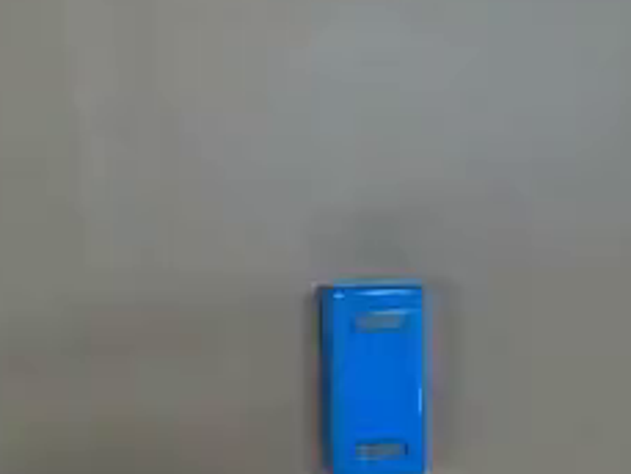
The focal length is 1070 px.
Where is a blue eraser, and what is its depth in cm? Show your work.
Position in the image: (373, 321)
Edge pixels: (322, 381), (421, 379)
Size in pixels = sqrt((421 - 322)^2 + (381 - 379)^2) = 99 px
Physical size ≈ 5.5 cm
Distance = focal length * physical size / size in pixels = 1070 * 5.5 / 99 = 59.4 cm
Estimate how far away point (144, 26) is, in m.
0.599
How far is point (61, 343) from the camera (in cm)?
61.5
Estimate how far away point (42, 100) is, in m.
0.602
